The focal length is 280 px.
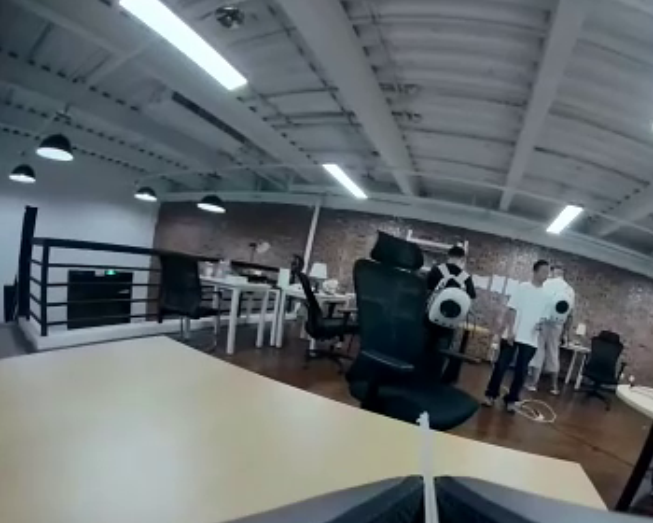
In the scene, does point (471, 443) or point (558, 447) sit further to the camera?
point (558, 447)

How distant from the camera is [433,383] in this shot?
126.4 cm

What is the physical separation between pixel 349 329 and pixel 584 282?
3.71 metres

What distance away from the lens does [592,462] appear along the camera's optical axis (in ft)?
3.55

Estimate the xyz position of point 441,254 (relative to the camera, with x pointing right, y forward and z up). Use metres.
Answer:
(1.803, 4.319, 0.157)

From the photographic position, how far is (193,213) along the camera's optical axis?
589.5 cm

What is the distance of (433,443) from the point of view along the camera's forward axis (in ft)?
1.10

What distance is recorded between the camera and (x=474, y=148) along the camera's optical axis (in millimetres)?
3064

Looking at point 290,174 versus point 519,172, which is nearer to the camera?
point 519,172

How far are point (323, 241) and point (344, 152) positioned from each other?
154.5 centimetres

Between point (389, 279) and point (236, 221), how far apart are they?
15.306 ft

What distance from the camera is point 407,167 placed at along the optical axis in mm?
3912

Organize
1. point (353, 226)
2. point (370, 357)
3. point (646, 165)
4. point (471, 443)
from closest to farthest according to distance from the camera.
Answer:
point (471, 443) < point (370, 357) < point (646, 165) < point (353, 226)

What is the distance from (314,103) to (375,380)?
3159mm

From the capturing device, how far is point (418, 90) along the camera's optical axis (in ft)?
8.21

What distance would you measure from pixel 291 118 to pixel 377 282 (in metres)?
3.08

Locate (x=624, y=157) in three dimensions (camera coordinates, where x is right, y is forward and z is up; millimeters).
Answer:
(2715, 1801, 1252)

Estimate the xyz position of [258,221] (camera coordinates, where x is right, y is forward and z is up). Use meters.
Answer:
(-1.218, 5.351, 0.725)

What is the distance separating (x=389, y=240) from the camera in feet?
4.66

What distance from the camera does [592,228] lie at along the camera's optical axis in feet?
10.14

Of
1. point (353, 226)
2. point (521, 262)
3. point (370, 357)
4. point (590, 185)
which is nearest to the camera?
point (370, 357)

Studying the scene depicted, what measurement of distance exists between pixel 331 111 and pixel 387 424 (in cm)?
351.9

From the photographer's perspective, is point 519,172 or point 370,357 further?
point 519,172
